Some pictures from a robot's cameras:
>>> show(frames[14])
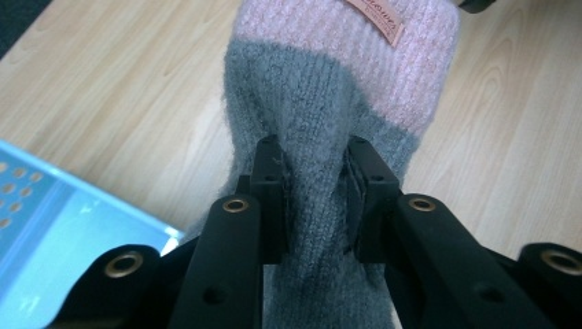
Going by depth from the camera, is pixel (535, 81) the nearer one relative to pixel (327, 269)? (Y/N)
N

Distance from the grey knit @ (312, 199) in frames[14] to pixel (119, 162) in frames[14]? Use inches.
10.7 inches

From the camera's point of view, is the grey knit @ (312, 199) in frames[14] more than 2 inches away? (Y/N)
Y

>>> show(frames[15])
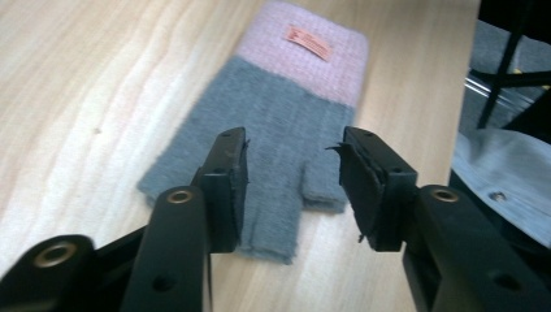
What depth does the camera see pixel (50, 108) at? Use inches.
6.9 inches

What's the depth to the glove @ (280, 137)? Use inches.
7.6 inches

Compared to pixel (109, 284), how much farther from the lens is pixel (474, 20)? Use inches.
8.1 inches

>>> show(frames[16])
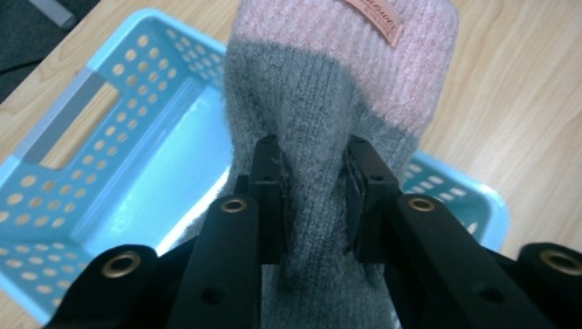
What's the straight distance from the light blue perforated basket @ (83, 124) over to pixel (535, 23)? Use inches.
18.0 inches

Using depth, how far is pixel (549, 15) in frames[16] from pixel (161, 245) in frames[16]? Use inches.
16.9 inches

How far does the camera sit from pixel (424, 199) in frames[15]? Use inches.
2.8 inches

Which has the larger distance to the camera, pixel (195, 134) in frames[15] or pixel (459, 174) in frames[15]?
Pixel (459, 174) in frames[15]

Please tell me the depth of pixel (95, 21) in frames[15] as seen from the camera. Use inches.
7.8 inches

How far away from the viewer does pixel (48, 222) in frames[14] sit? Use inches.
10.9 inches

